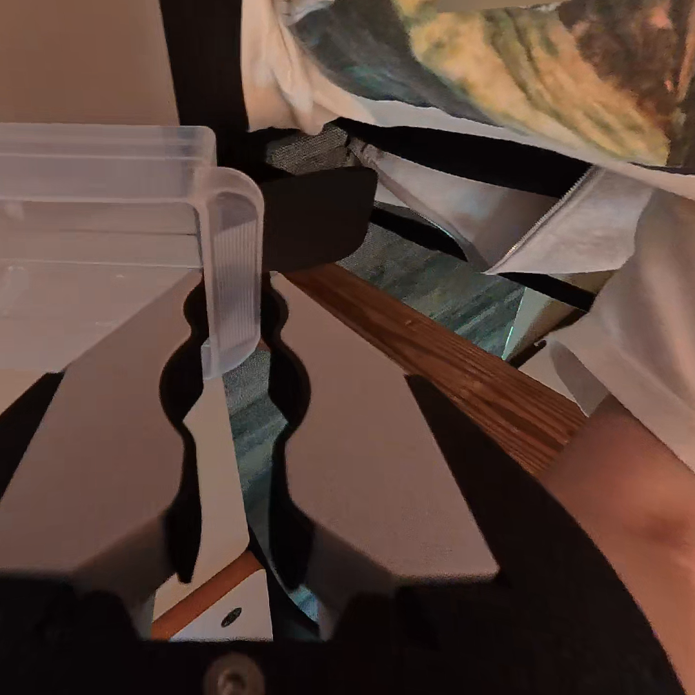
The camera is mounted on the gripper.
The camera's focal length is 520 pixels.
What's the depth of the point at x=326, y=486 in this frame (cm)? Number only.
7.7
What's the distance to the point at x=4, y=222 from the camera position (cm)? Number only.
14.3
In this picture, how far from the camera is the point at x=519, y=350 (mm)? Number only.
3730
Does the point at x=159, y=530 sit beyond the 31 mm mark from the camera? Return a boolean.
True
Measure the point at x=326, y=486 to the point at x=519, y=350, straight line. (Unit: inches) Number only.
149.6
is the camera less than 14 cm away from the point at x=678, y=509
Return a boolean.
False
